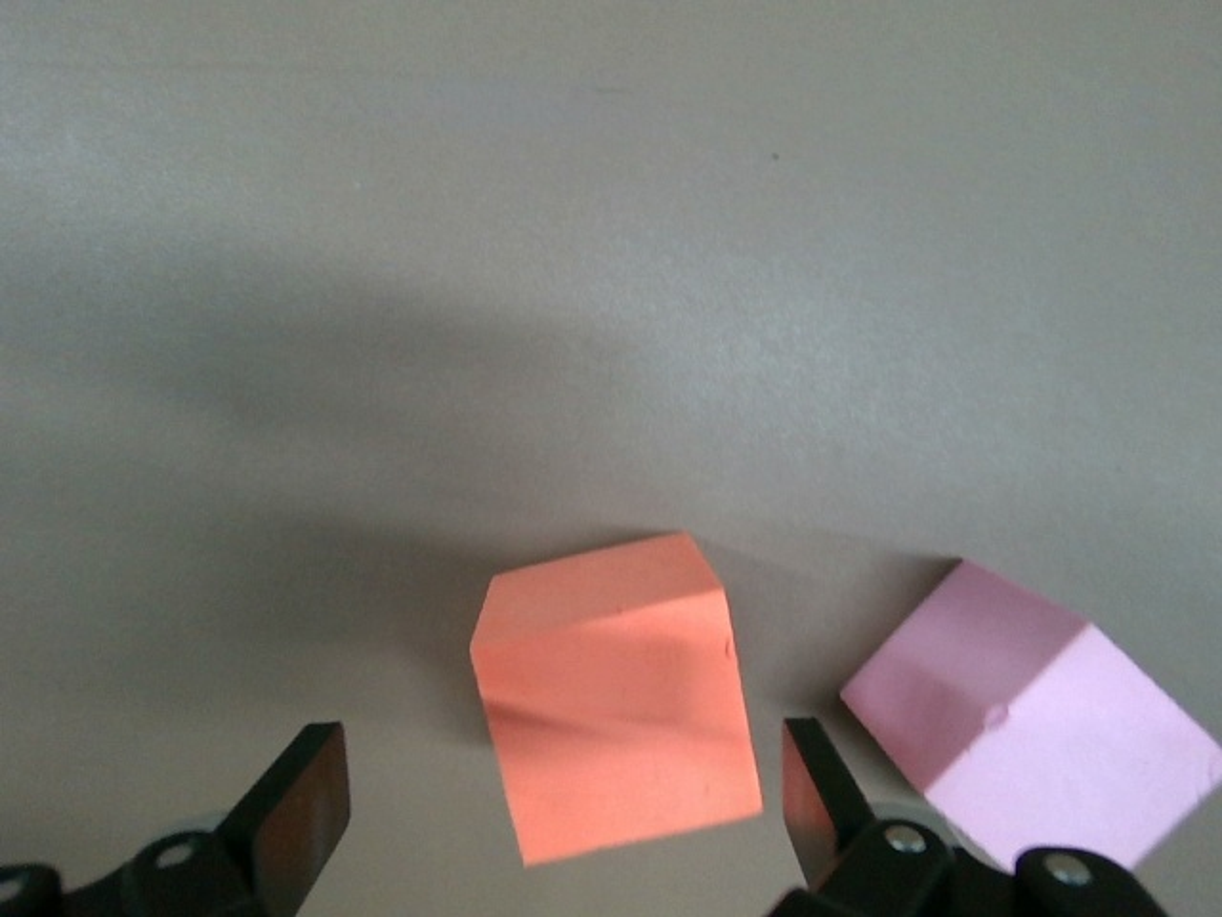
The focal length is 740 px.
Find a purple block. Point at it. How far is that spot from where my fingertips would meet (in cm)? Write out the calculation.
Where the fingertips would meet: pixel (566, 730), depth ≈ 16.4 cm
Purple block: pixel (1028, 730), depth ≈ 18.2 cm
Ahead = object depth − fingertip depth = 18.2 − 16.4 = 1.8 cm
Right of the fingertips ≈ 11.4 cm
Down from the fingertips ≈ 0.7 cm
Straight-line distance = √(ahead² + right² + down²) = √(1.8² + 11.4² + 0.7²) = 11.6 cm
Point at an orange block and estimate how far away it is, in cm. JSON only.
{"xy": [604, 658], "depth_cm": 17.2}
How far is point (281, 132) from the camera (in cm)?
20.6
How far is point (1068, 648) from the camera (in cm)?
18.0
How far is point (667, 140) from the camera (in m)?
0.21
